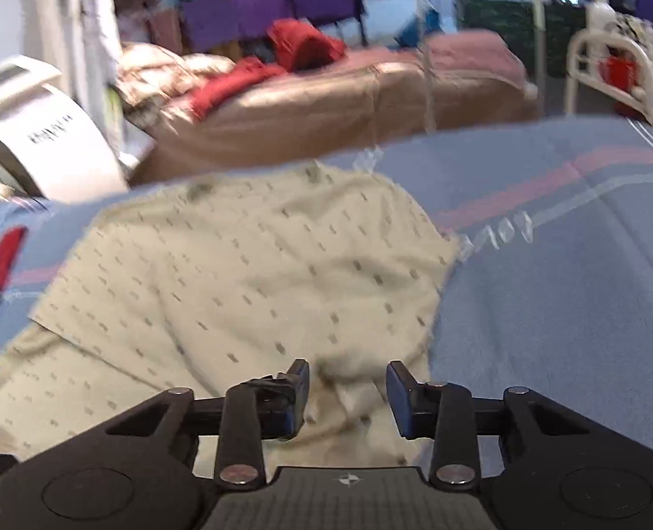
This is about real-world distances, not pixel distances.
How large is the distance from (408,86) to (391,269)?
876mm

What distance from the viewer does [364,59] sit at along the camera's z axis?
3.651 feet

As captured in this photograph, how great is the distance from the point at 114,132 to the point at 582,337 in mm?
1355

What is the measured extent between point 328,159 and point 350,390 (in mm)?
359

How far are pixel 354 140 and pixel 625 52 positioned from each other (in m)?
0.800

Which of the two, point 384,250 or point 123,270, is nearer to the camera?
point 384,250

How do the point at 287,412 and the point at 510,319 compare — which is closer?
the point at 287,412

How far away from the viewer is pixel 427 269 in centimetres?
23.9

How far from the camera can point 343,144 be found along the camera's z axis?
3.502 ft

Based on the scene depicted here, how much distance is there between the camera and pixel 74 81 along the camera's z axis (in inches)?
37.92

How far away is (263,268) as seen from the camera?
29.1 cm

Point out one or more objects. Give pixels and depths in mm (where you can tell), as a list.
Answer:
- white appliance (36, 122)
- brown couch (348, 97): 983 mm

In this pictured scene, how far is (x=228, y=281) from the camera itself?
0.282 metres

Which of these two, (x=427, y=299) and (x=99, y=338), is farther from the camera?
(x=99, y=338)

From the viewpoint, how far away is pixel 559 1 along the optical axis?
233.8cm

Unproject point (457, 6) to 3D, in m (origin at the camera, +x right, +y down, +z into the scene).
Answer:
(1.135, -2.346, 2.592)

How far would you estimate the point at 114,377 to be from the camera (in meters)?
0.245

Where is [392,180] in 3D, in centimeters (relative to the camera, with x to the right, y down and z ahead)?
(6.8, -8.8, 37.2)
